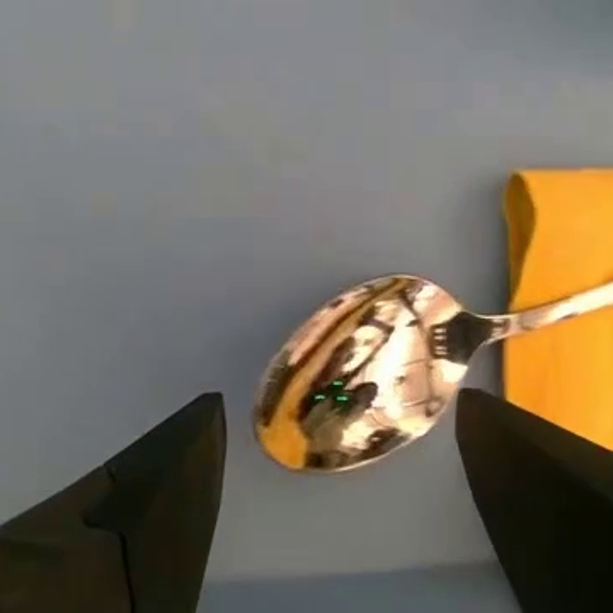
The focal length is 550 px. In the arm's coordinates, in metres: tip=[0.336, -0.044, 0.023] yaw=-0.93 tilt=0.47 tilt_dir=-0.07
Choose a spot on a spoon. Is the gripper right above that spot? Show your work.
Spoon: pixel (366, 372)
Where the gripper would land: (312, 398)
Error right in the picture ≈ 0.013 m
Error up in the picture ≈ 0.005 m
Picture right, in the arm's axes = (cos(yaw), sin(yaw)) = (cos(-0.93), sin(-0.93)) = (0.598, -0.802)
Picture up, in the arm's axes = (-sin(yaw), cos(yaw)) = (0.802, 0.598)
Move = error right × picture right + error up × picture up = 0.013 × (0.598, -0.802) + 0.005 × (0.802, 0.598) = (0.012, -0.007) m
Goal = tip + move = (0.336, -0.044) + (0.012, -0.007) = (0.348, -0.051) m
Distance to move = √(0.012² + (-0.007)²) = 0.014 m
Lined up (within 0.02 m)? 0.014 < 0.02, so yes
